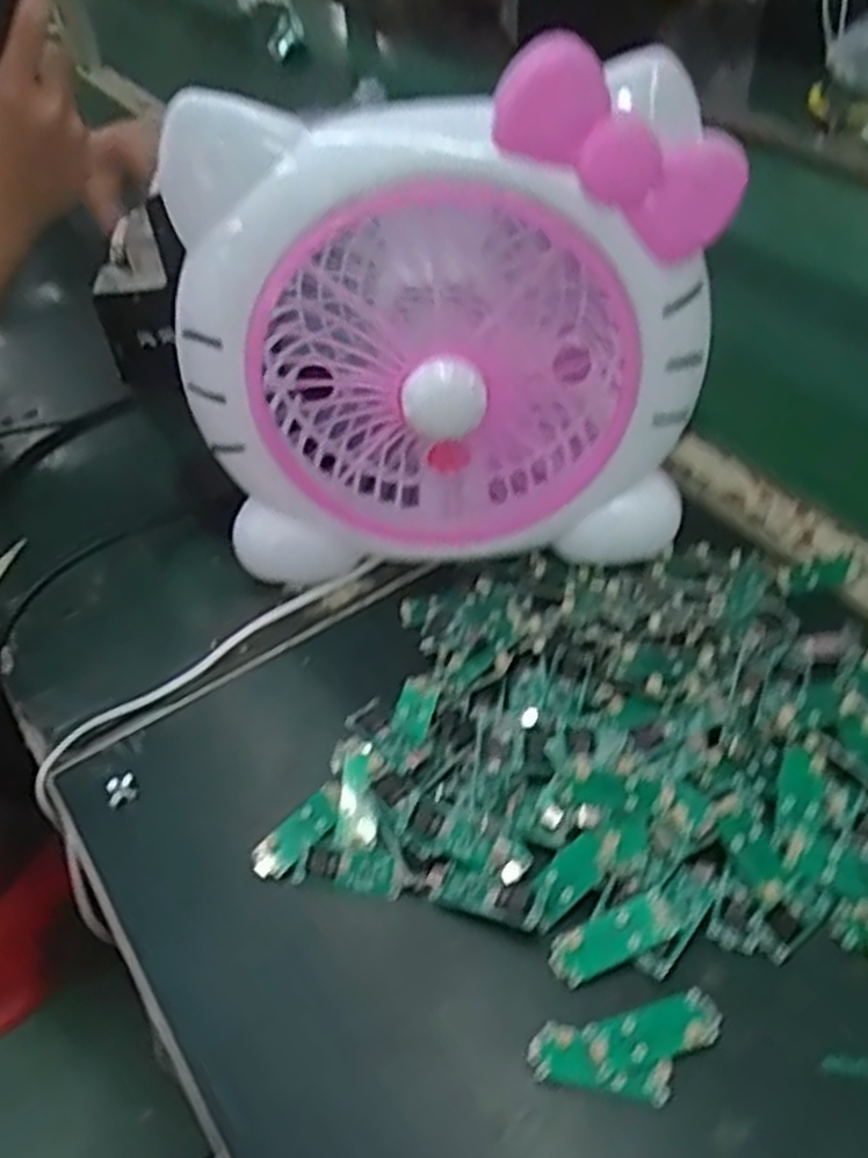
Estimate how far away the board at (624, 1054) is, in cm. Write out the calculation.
Endpoints: (526, 1061), (721, 1014)
Actual span ≈ 7.6 cm
Span in pixels = √((721 - 526)² + (1061 - 1014)²) = 201 px
Focal length ≈ 930 px
Distance from the camera = focal length · actual span / span in pixels = 930 · 7.6 / 201 = 35.2 cm
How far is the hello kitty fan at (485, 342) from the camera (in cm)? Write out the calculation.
Endpoints: (153, 179), (748, 179)
Actual span ≈ 31.0 cm
Span in pixels = 748 - 153 = 595 px
Distance from the camera = focal length · actual span / span in pixels = 930 · 31.0 / 595 = 48.5 cm
